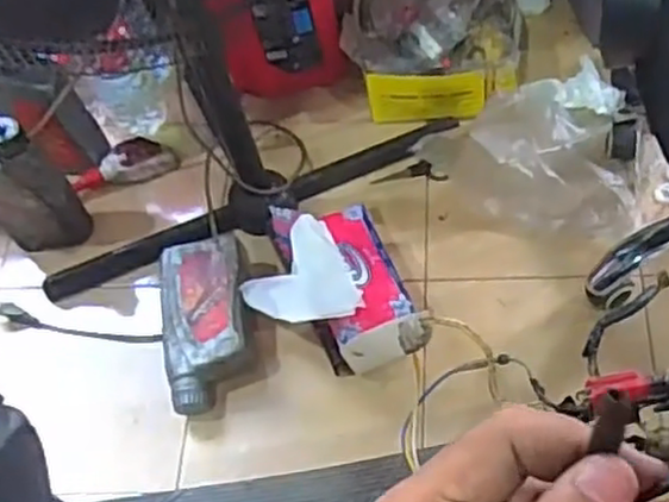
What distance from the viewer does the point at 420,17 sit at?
1292 mm

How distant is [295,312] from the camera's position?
1.020 m

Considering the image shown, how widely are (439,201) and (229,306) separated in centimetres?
34.6

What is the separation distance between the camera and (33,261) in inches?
50.83

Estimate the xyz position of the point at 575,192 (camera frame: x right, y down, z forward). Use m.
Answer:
(0.346, -0.084, 1.151)

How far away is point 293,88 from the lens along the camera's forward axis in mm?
1382

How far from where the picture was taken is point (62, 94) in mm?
1220

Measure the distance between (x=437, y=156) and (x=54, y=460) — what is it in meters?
0.655

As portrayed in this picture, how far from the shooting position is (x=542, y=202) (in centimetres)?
115.6

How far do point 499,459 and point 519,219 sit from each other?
3.192 feet

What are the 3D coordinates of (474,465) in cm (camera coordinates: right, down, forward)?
(3.9, 6.0, 21.9)

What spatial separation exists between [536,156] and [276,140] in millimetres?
396

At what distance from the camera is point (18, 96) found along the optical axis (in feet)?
4.002

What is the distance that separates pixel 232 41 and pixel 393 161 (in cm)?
29.5

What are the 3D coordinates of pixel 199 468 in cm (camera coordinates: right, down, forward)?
(-16.1, 27.0, 102.5)

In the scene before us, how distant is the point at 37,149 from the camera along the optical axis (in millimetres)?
1193

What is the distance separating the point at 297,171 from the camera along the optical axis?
4.119 ft

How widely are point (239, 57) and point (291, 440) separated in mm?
598
